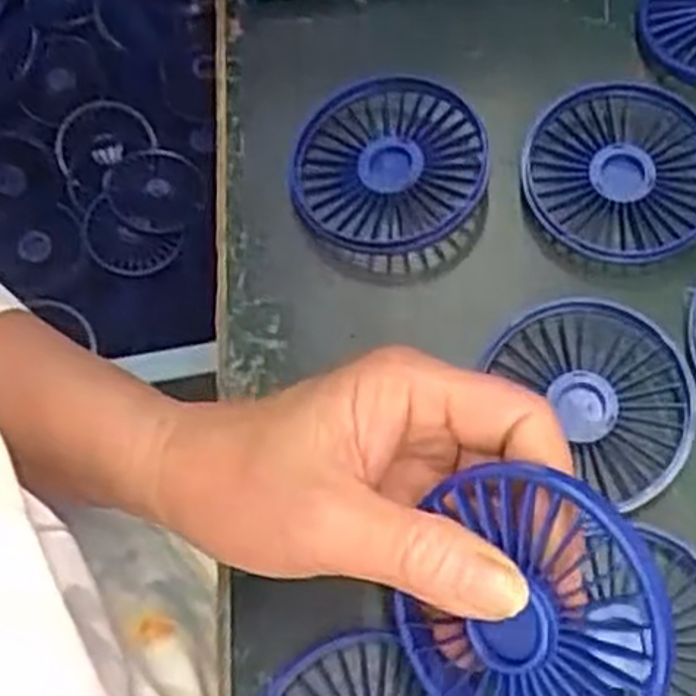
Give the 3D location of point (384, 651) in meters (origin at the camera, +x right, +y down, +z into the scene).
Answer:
(0.014, 0.113, 0.391)

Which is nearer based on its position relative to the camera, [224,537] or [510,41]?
[224,537]

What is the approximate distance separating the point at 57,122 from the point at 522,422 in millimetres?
759

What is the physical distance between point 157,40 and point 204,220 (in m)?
0.21

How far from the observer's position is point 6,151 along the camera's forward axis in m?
0.95

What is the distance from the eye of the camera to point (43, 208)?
0.94m

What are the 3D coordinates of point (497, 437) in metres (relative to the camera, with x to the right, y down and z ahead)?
(0.045, 0.027, 0.310)

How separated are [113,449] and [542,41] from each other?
11.68 inches

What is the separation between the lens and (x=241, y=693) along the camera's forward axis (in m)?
0.39

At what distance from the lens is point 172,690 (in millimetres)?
404

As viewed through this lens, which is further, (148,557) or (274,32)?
(274,32)

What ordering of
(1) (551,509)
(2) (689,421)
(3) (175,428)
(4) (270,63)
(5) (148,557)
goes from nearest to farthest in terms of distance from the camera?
(1) (551,509) < (3) (175,428) < (2) (689,421) < (5) (148,557) < (4) (270,63)

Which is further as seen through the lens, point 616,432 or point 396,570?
point 616,432

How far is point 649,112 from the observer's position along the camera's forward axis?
0.45m

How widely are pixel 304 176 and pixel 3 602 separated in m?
0.25

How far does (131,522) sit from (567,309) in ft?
0.68

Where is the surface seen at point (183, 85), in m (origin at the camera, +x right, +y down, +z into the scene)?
(-0.155, -0.250, 0.980)

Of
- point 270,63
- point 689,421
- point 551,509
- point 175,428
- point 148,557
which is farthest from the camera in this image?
point 270,63

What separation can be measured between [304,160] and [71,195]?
52.6cm

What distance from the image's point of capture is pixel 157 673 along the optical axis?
0.41m

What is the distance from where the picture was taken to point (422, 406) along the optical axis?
313 millimetres

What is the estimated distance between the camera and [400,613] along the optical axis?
327 mm

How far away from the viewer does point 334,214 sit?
45.9cm
